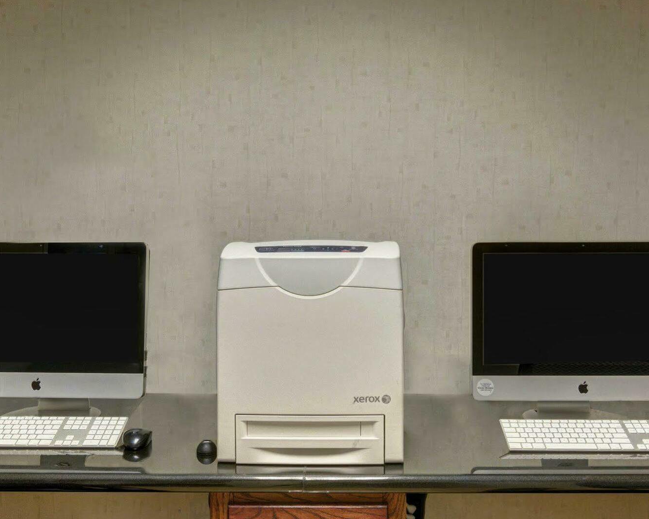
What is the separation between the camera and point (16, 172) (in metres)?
2.18

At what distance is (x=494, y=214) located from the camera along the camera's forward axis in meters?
2.17

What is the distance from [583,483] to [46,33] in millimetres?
1987

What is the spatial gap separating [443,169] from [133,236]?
3.27 feet

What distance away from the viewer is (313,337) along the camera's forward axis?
4.81 ft

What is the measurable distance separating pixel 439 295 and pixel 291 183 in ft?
1.92

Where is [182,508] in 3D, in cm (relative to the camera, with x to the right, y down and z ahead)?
(-46, 80, 219)

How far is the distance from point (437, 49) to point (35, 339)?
1.46 m

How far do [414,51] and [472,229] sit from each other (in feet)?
1.91

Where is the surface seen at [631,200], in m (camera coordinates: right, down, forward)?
(0.96, -0.18, 2.16)

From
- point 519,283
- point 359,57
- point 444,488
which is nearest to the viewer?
point 444,488

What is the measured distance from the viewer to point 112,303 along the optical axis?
1833 mm

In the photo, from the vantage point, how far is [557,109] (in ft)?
7.07

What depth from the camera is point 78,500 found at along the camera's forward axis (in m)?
2.19

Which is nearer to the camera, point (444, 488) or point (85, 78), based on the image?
point (444, 488)

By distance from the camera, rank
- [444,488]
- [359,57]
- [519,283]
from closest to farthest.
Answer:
[444,488], [519,283], [359,57]

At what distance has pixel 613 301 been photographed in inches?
71.9

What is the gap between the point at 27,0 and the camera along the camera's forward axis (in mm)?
2172

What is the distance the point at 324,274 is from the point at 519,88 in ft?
3.51

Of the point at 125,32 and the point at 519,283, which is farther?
the point at 125,32

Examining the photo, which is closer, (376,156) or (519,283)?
(519,283)

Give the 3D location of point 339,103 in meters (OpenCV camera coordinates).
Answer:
(0.05, -0.49, 2.16)

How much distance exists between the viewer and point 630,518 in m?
2.17
